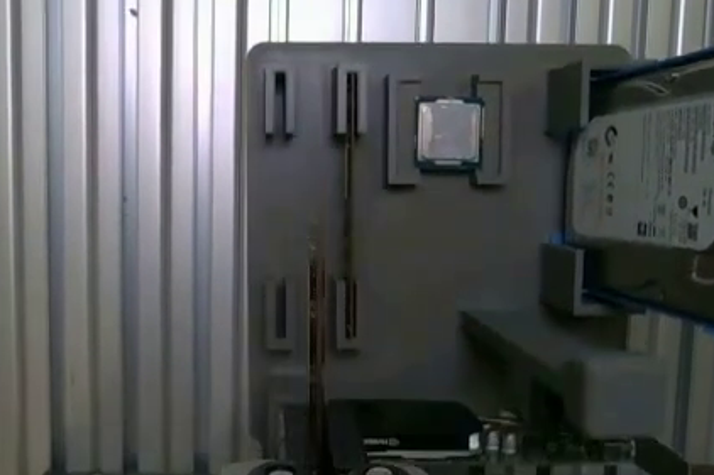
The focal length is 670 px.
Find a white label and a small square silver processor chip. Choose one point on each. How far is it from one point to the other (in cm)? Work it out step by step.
White label: at (650, 168), depth: about 28.3 cm
Small square silver processor chip: at (447, 122), depth: about 34.0 cm
Gap in the image plane: about 7.8 cm
Depth gap = 34.0 - 28.3 = 5.7 cm
Distance = sqrt(gap in the image plane^2 + depth gap^2) = sqrt(7.8^2 + 5.7^2) = 9.7 cm
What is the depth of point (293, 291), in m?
0.346
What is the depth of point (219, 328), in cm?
36.7
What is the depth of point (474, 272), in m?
0.359
